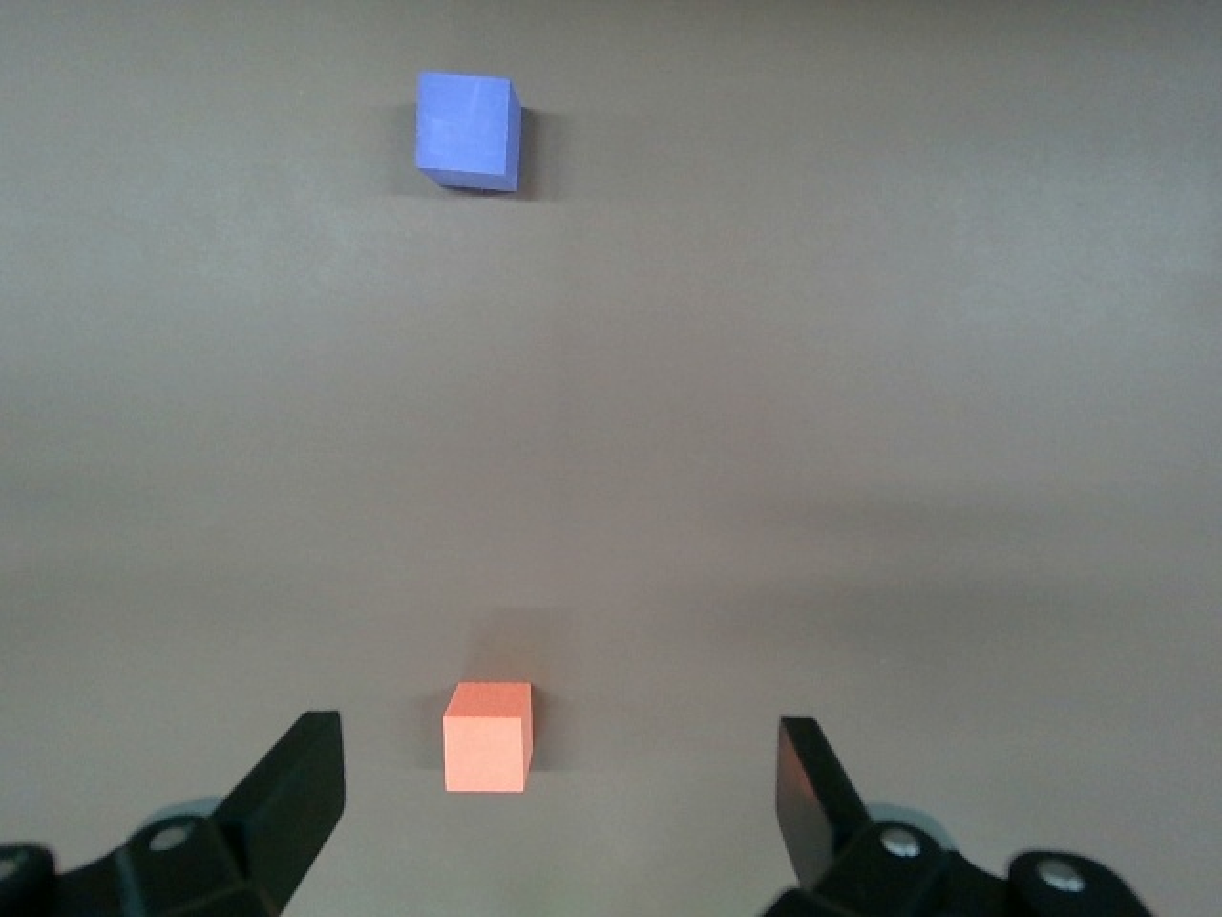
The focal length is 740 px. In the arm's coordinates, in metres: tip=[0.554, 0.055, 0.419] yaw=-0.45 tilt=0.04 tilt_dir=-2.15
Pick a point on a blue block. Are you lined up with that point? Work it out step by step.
Blue block: at (468, 115)
Where the gripper would land: (599, 455)
Offset right in the image ≈ -0.079 m
Offset up in the image ≈ 0.234 m
Image right, in the arm's axes = (cos(yaw), sin(yaw)) = (cos(-0.45), sin(-0.45)) = (0.900, -0.435)
Image up, in the arm's axes = (-sin(yaw), cos(yaw)) = (0.435, 0.900)
Move = offset right · image right + offset up · image up = -0.079 · (0.900, -0.435) + 0.234 · (0.435, 0.900) = (0.031, 0.245) m
Goal = tip + move = (0.554, 0.055) + (0.031, 0.245) = (0.585, 0.300) m
Distance to move = √(0.031² + 0.245²) = 0.247 m
Lined up (within 0.02 m)? 0.247 ≥ 0.02, so no
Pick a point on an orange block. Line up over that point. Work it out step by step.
Orange block: at (485, 725)
Where the gripper would land: (599, 455)
Offset right in the image ≈ -0.088 m
Offset up in the image ≈ -0.198 m
Image right, in the arm's axes = (cos(yaw), sin(yaw)) = (cos(-0.45), sin(-0.45)) = (0.900, -0.435)
Image up, in the arm's axes = (-sin(yaw), cos(yaw)) = (0.435, 0.900)
Move = offset right · image right + offset up · image up = -0.088 · (0.900, -0.435) + (-0.198) · (0.435, 0.900) = (-0.165, -0.140) m
Goal = tip + move = (0.554, 0.055) + (-0.165, -0.140) = (0.389, -0.085) m
Distance to move = √((-0.165)² + (-0.140)²) = 0.216 m
Lined up before moving (within 0.02 m)? 0.216 ≥ 0.02, so no
